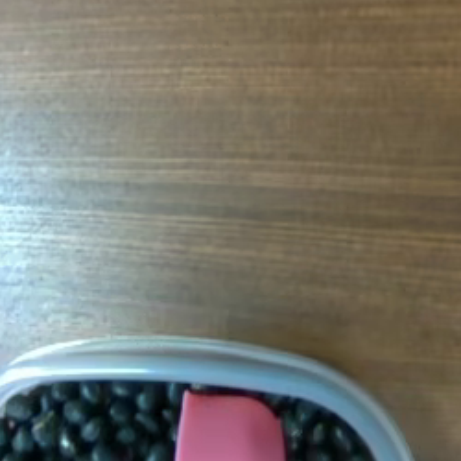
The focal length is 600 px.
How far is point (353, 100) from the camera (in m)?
0.270
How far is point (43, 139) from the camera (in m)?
0.296
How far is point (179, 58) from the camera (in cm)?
29.0
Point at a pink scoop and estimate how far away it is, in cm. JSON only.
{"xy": [227, 430], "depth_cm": 19.8}
